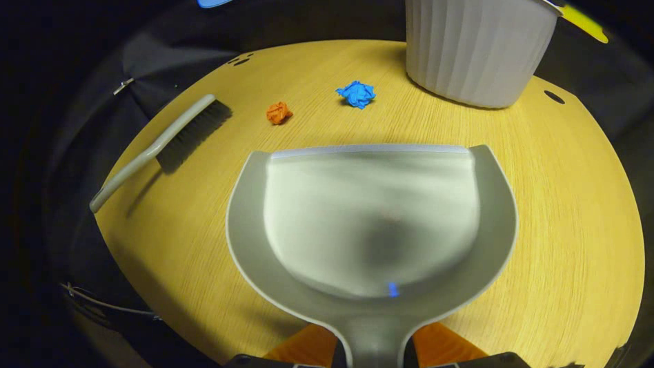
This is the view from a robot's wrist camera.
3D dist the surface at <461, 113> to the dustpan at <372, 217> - 22.1 centimetres.
